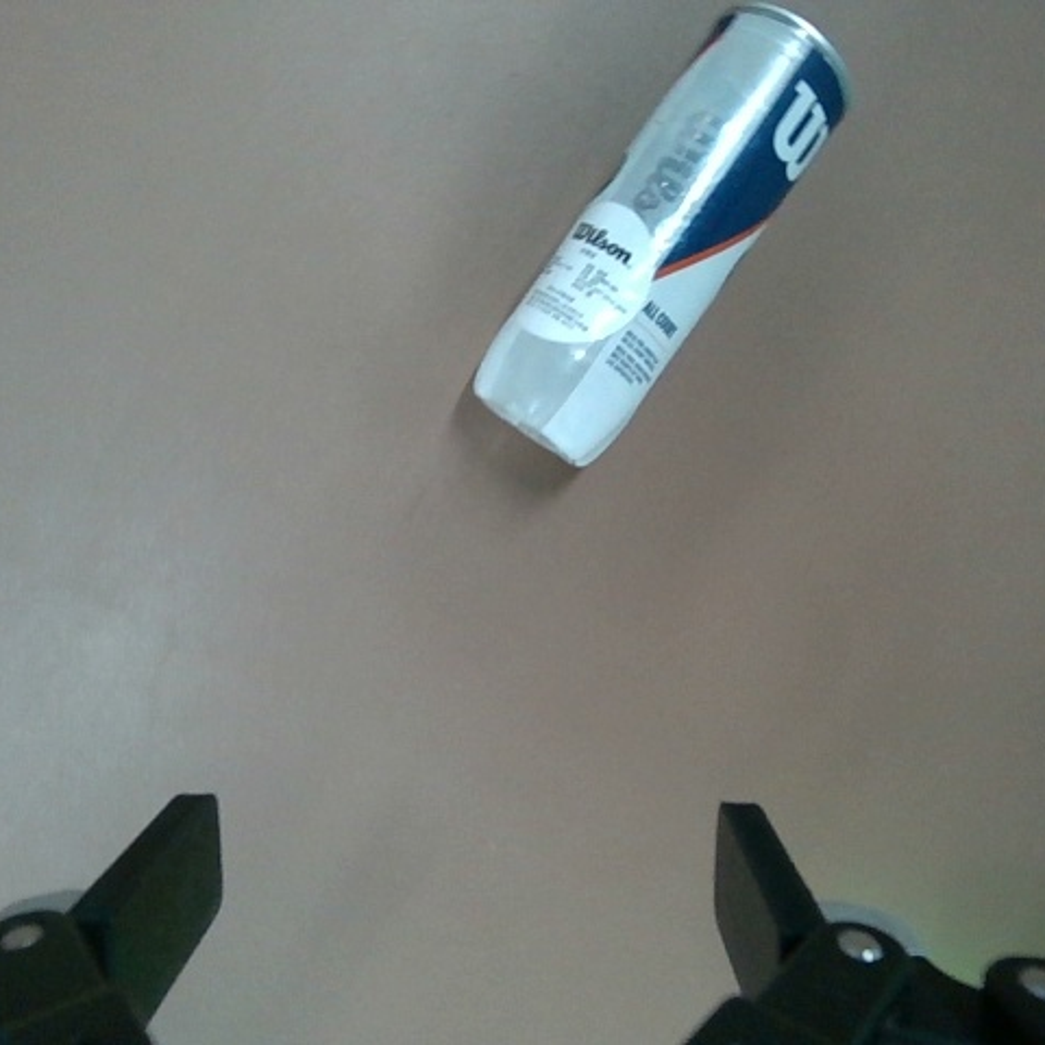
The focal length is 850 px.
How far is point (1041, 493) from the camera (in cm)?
52.5
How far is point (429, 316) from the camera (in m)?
0.425
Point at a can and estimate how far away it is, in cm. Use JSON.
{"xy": [619, 294], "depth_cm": 37.0}
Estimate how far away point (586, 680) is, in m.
0.483
